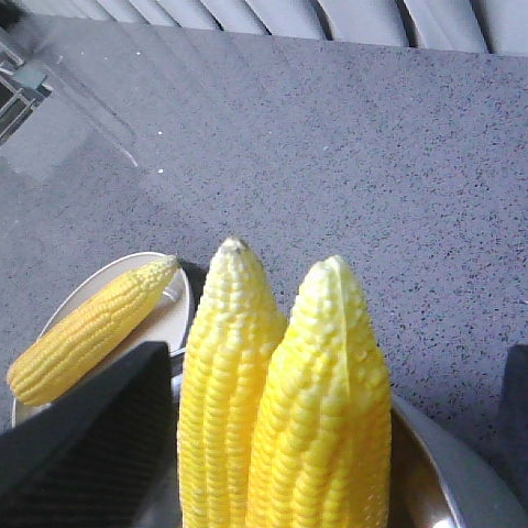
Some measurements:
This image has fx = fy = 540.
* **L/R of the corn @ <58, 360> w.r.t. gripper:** Left.
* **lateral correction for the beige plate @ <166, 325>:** Left.
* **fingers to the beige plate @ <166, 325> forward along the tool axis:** 30.8 centimetres.
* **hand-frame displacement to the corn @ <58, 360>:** 23.2 centimetres to the left / 18.0 centimetres down / 29.1 centimetres forward.
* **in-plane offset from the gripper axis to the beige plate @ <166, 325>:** 14.6 centimetres to the left / 15.7 centimetres down.
